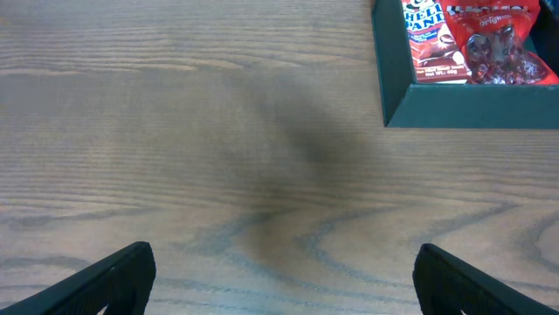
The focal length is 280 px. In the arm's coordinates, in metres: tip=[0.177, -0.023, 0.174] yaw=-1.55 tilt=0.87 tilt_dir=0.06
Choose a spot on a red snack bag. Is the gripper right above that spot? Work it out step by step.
Red snack bag: pixel (490, 23)
Going straight down, the gripper lands at: (287, 273)
Offset right in the image ≈ 0.227 m
Offset up in the image ≈ 0.260 m
Image right, in the arm's axes = (cos(yaw), sin(yaw)) = (cos(-1.55), sin(-1.55)) = (0.021, -1.000)
Image up, in the arm's axes = (-sin(yaw), cos(yaw)) = (1.000, 0.021)
Move = offset right × image right + offset up × image up = 0.227 × (0.021, -1.000) + 0.260 × (1.000, 0.021) = (0.265, -0.222) m
Goal = tip + move = (0.177, -0.023) + (0.265, -0.222) = (0.442, -0.245) m
Distance to move = √(0.265² + (-0.222)²) = 0.346 m
Lined up (within 0.02 m)? 0.346 ≥ 0.02, so no
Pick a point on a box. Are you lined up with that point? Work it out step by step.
Box: pixel (433, 105)
Going straight down, the gripper lands at: (287, 273)
Offset right in the image ≈ 0.142 m
Offset up in the image ≈ 0.151 m
Image right, in the arm's axes = (cos(yaw), sin(yaw)) = (cos(-1.55), sin(-1.55)) = (0.021, -1.000)
Image up, in the arm's axes = (-sin(yaw), cos(yaw)) = (1.000, 0.021)
Move = offset right × image right + offset up × image up = 0.142 × (0.021, -1.000) + 0.151 × (1.000, 0.021) = (0.154, -0.139) m
Goal = tip + move = (0.177, -0.023) + (0.154, -0.139) = (0.331, -0.162) m
Distance to move = √(0.154² + (-0.139)²) = 0.207 m
Lined up (within 0.02 m)? 0.207 ≥ 0.02, so no
